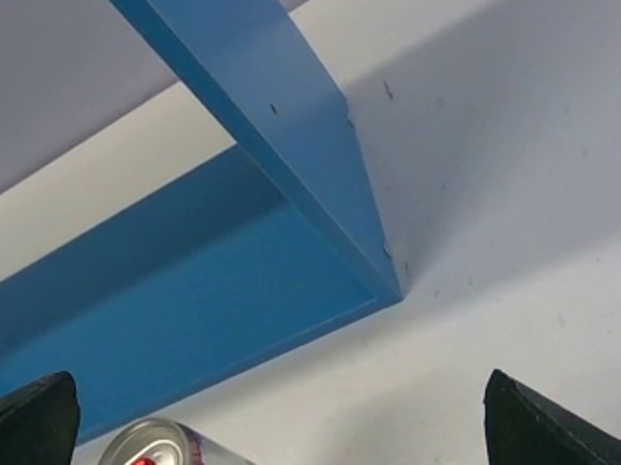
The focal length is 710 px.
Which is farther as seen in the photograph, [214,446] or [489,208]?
[489,208]

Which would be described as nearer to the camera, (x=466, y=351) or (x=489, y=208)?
(x=466, y=351)

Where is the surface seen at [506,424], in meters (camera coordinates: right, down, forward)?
(0.036, 0.036, 0.129)

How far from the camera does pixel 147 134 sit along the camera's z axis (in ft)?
2.218

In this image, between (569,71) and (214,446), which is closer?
(214,446)

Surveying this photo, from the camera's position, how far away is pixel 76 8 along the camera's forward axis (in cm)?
64.3

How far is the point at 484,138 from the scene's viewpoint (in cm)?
46.3

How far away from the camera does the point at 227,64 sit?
0.319 m

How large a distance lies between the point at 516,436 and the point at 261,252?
1.248ft

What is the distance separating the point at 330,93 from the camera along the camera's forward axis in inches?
20.26

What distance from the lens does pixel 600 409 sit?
1.086 ft

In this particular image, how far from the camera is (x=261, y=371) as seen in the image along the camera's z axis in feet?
1.469

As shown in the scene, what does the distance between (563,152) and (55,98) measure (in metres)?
0.490

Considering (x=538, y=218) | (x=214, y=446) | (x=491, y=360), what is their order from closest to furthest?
(x=214, y=446) < (x=491, y=360) < (x=538, y=218)

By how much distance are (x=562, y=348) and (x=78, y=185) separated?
0.495 metres

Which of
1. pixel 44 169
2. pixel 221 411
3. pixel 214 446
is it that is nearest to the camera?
pixel 214 446

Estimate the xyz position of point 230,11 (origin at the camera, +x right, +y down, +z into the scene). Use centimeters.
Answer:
(-3.9, -10.8, 36.3)

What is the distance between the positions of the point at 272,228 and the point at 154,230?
0.121 meters

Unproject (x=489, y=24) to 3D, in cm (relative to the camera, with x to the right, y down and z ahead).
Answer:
(12.7, -14.6, 52.1)

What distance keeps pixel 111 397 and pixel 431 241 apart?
24.8 centimetres

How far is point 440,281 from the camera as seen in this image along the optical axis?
0.418 m

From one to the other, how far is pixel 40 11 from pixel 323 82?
29.5 cm

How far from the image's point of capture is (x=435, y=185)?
46.1cm
